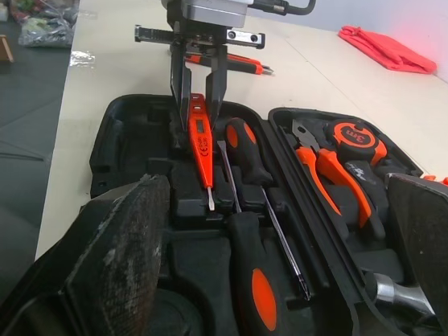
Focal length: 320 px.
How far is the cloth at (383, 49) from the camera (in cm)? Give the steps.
True size ≈ 23.5 cm
Opposite edges: (343, 27), (425, 73)
Size in pixels = √((425 - 343)² + (73 - 27)²) = 94 px
Distance from the camera = focal length × true size / size in pixels = 320 × 23.5 / 94 = 80.0 cm
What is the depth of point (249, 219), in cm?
22.0
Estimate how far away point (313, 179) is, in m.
0.27
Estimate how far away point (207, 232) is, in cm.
21.3
